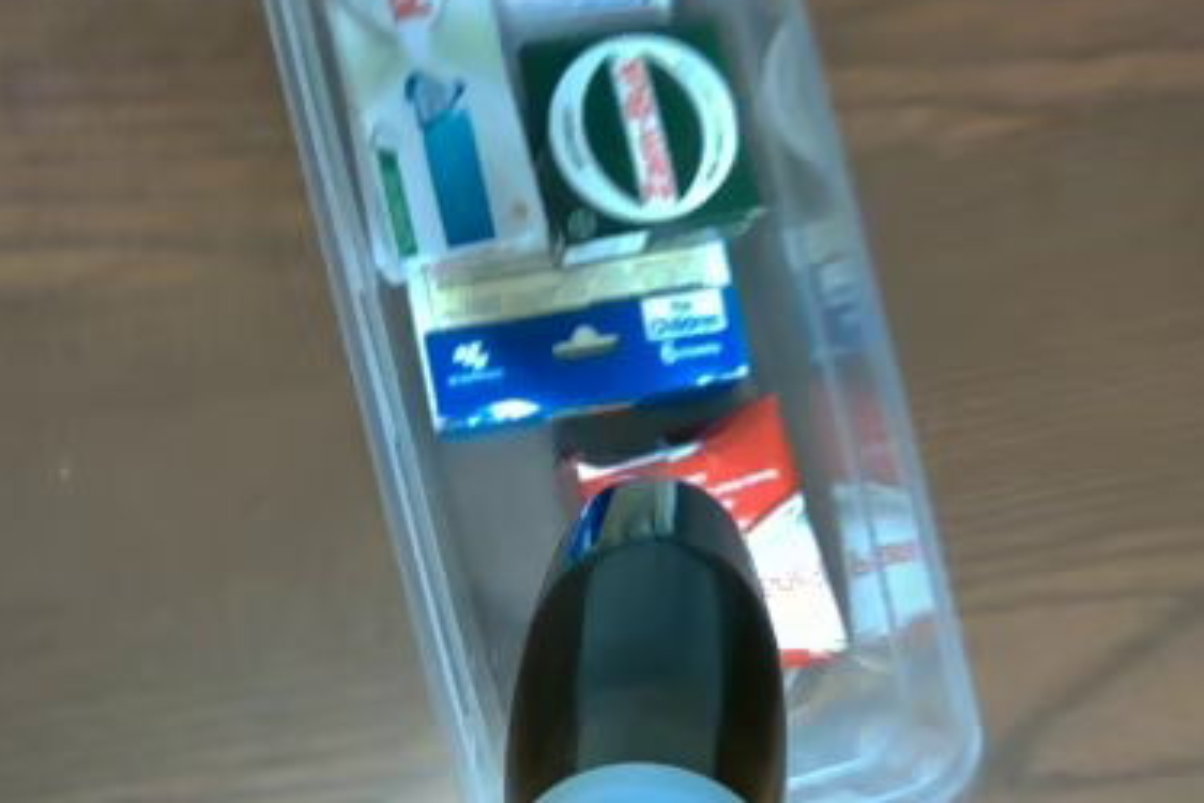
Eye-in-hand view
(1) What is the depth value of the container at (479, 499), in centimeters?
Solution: 35.5
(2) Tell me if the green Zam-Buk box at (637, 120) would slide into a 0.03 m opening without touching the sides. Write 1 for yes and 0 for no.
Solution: 0
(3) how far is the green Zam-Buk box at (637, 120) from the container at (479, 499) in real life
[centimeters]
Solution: 13.1
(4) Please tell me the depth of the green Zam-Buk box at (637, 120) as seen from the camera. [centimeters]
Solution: 30.4
